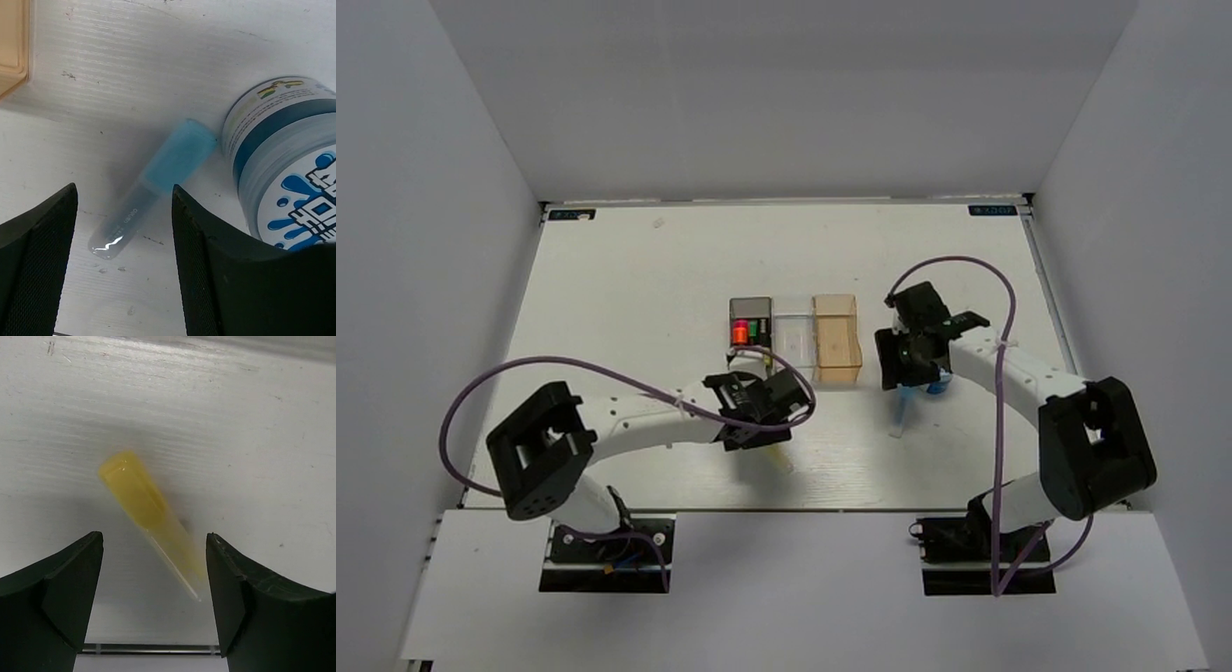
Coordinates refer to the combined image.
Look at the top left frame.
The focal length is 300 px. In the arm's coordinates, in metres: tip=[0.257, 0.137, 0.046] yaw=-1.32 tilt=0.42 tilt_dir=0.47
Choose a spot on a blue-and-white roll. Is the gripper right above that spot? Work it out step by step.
Blue-and-white roll: at (307, 161)
Going straight down, the gripper lands at: (132, 157)
Error right in the picture ≈ 0.066 m
Error up in the picture ≈ 0.038 m
Picture right, in the arm's axes = (cos(yaw), sin(yaw)) = (cos(-1.32), sin(-1.32)) = (0.248, -0.969)
Picture up, in the arm's axes = (-sin(yaw), cos(yaw)) = (0.969, 0.248)
Move = error right × picture right + error up × picture up = 0.066 × (0.248, -0.969) + 0.038 × (0.969, 0.248) = (0.053, -0.055) m
New position = tip + move = (0.257, 0.137) + (0.053, -0.055) = (0.310, 0.082) m
Distance to move = √(0.053² + (-0.055)²) = 0.076 m
Lined up (within 0.02 m)? 0.076 ≥ 0.02, so no
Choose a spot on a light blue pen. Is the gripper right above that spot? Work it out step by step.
Light blue pen: at (155, 188)
Going straight down, the gripper lands at: (132, 157)
Error right in the picture ≈ 0.016 m
Error up in the picture ≈ -0.010 m
Picture right, in the arm's axes = (cos(yaw), sin(yaw)) = (cos(-1.32), sin(-1.32)) = (0.248, -0.969)
Picture up, in the arm's axes = (-sin(yaw), cos(yaw)) = (0.969, 0.248)
Move = error right × picture right + error up × picture up = 0.016 × (0.248, -0.969) + (-0.010) × (0.969, 0.248) = (-0.006, -0.018) m
New position = tip + move = (0.257, 0.137) + (-0.006, -0.018) = (0.251, 0.119) m
Distance to move = √((-0.006)² + (-0.018)²) = 0.019 m
Lined up (within 0.02 m)? 0.019 < 0.02, so yes
